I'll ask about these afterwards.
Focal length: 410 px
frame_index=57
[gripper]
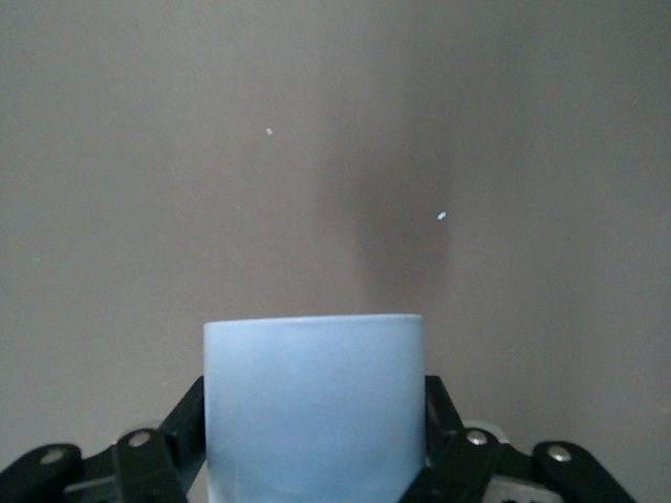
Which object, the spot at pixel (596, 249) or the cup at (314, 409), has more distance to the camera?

I'd go with the spot at pixel (596, 249).

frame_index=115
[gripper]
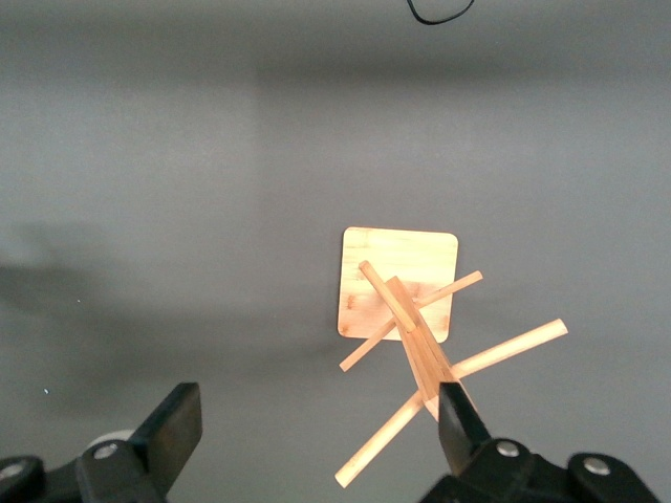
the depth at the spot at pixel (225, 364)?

I'd estimate 61.2 centimetres.

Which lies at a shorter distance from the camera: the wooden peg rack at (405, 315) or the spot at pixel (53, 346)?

The wooden peg rack at (405, 315).

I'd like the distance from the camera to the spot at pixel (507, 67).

Its depth is about 54.7 centimetres.

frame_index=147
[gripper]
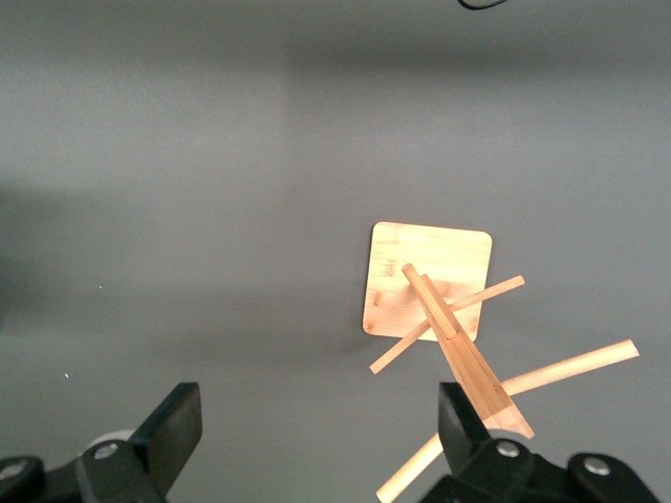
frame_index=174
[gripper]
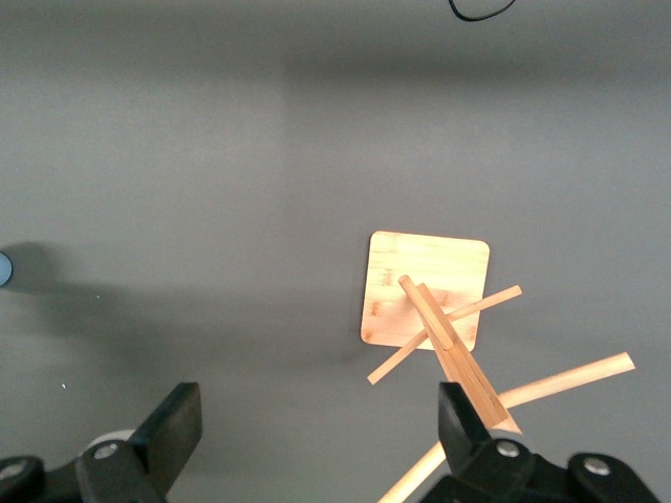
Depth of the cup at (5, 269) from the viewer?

Close to 57.8 centimetres.

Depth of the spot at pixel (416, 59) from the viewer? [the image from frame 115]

The camera is 54.7 centimetres from the spot at pixel (416, 59).

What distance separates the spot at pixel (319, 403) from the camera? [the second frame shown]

Roughly 61.9 centimetres.

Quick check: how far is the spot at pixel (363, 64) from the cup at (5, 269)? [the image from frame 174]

It comes to 58.1 centimetres.

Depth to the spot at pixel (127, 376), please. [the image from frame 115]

61.7 centimetres, roughly.

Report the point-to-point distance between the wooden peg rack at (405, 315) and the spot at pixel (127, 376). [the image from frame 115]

Around 48.0 centimetres.

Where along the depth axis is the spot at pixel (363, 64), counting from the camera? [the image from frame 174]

52.7 centimetres from the camera.

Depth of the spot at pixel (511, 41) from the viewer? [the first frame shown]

Close to 32.7 centimetres.

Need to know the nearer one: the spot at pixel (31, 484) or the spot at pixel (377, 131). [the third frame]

The spot at pixel (31, 484) is in front.

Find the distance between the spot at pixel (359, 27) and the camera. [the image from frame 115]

54.2 centimetres from the camera.

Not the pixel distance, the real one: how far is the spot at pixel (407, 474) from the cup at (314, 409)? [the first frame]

3.5 centimetres or so.

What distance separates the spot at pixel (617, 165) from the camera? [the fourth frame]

About 53.3 centimetres.

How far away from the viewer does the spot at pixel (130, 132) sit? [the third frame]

Its depth is about 55.3 centimetres.

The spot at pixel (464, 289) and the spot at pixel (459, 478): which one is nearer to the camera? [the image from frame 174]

The spot at pixel (459, 478).

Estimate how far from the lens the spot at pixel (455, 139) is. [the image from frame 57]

The camera is 32.7 centimetres from the spot at pixel (455, 139).

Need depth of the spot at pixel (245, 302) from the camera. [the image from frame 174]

That's 58.4 centimetres.

